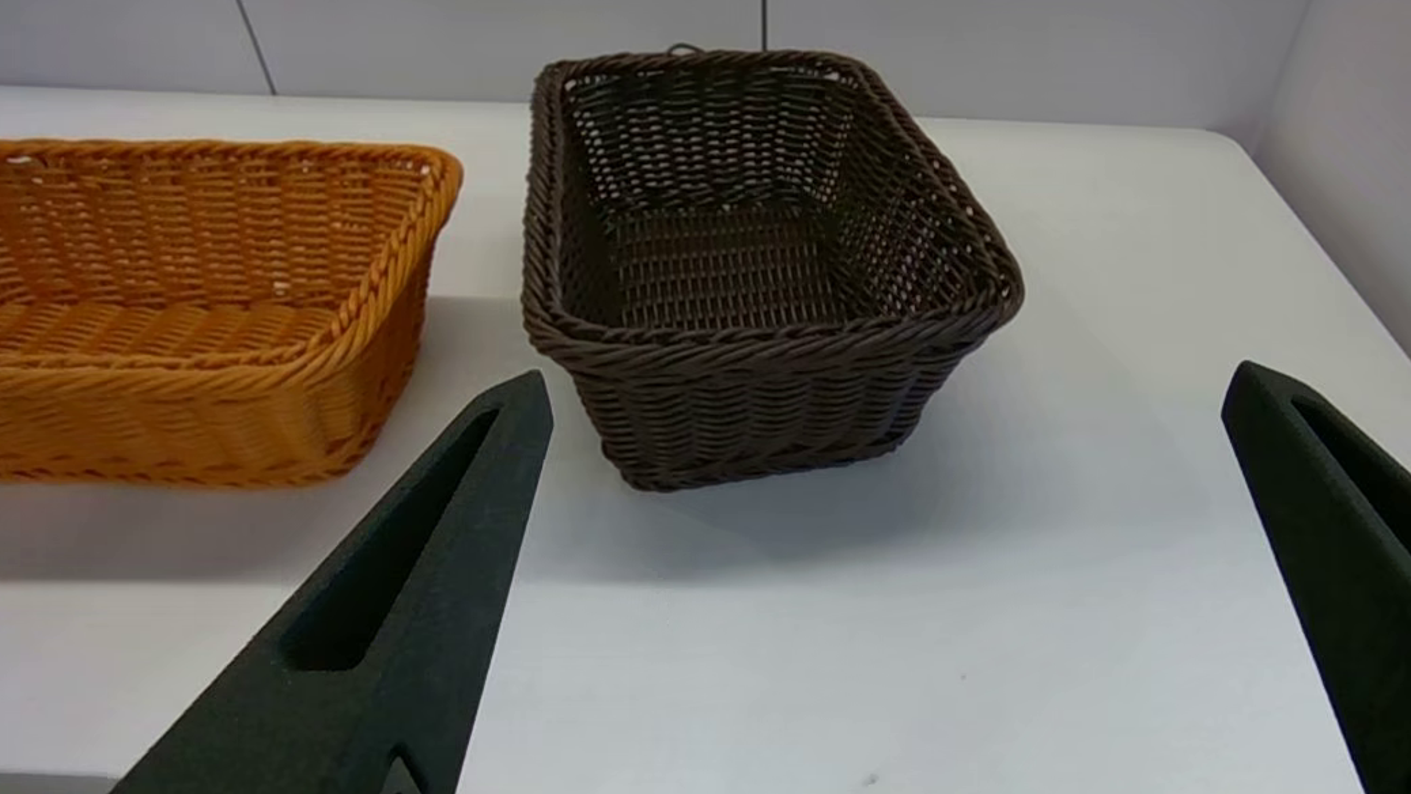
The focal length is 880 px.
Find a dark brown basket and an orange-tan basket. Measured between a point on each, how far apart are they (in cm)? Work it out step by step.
Dark brown basket: at (763, 256), depth ≈ 53.7 cm
Orange-tan basket: at (163, 297), depth ≈ 47.4 cm
Gap in the image plane ≈ 32.6 cm
Depth gap = 53.7 - 47.4 = 6.3 cm
Distance = √(gap in the image plane² + depth gap²) = √(32.6² + 6.3²) = 33.2 cm
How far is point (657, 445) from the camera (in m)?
0.36
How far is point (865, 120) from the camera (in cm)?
50.3
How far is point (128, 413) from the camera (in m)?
0.33
